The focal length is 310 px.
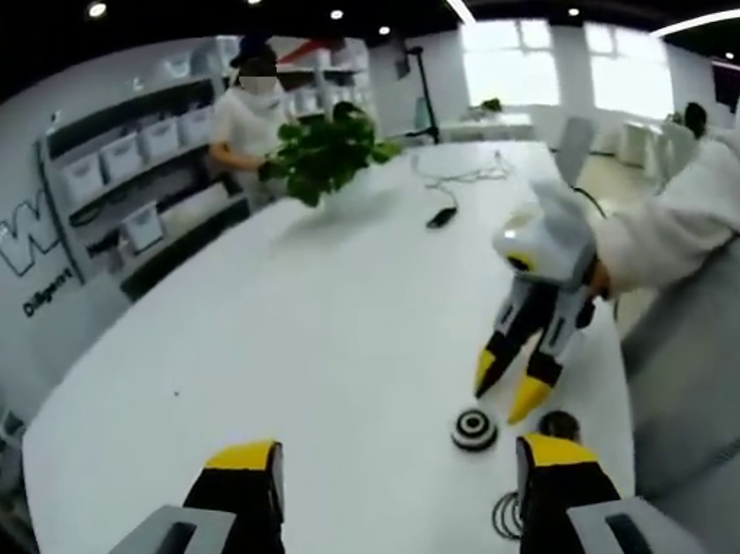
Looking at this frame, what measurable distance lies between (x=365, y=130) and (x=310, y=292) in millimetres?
461

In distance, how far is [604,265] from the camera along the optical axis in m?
0.221

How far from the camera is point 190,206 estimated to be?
2.095 m

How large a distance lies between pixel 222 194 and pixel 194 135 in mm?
626

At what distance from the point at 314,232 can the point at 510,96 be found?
4.718 metres

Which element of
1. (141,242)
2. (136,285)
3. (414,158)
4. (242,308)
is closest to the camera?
(242,308)

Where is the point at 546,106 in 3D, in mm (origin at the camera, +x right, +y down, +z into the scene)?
(2679, -2764, 3707)

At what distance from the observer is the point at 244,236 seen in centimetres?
99.0

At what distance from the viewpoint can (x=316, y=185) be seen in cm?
77.0

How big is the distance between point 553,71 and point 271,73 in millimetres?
4415

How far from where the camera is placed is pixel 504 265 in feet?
1.565

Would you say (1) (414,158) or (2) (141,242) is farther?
(2) (141,242)

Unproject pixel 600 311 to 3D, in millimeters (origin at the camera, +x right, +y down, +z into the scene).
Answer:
(309, 42, 328)

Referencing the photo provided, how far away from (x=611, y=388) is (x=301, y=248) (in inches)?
27.03

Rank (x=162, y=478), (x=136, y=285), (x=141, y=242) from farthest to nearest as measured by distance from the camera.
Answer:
(x=136, y=285)
(x=141, y=242)
(x=162, y=478)

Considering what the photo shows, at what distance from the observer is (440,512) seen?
19.1 cm

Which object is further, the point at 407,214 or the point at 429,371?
the point at 407,214

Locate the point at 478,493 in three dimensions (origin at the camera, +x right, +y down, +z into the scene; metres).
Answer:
(0.087, 0.179, 0.196)

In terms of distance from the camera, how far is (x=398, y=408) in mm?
297

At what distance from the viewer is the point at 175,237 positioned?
1.842 metres

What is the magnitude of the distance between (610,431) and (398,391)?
23.0 centimetres

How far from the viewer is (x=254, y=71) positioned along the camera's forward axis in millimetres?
1243

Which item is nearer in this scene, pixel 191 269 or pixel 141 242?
pixel 191 269
